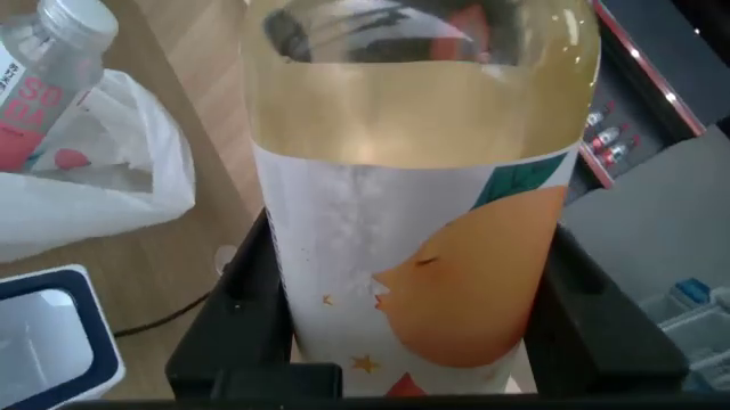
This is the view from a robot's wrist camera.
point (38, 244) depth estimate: 292 mm
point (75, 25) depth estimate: 250 mm
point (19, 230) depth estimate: 272 mm
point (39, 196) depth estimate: 268 mm
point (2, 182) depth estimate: 249 mm
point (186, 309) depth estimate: 374 mm
